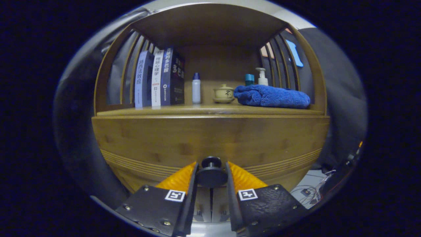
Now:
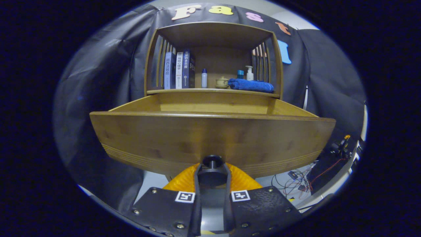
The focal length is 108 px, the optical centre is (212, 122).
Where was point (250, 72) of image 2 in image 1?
[263, 77]
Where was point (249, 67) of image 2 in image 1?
[261, 69]
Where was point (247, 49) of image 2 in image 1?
[254, 48]
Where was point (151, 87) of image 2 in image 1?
[108, 105]
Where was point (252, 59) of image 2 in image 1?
[262, 61]
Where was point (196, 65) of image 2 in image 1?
[186, 70]
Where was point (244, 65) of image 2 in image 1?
[253, 68]
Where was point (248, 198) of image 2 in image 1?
on the gripper
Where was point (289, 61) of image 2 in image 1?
[301, 63]
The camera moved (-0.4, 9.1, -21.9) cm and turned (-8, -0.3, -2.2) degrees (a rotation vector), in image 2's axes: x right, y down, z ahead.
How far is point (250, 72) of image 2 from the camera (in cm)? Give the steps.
Match in image 1: (263, 77)
Lens distortion: too large to triangulate
Estimated depth: about 57.7 cm
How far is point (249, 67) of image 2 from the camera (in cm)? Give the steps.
Match in image 1: (261, 69)
Lens distortion: too large to triangulate
Estimated depth: about 55.9 cm
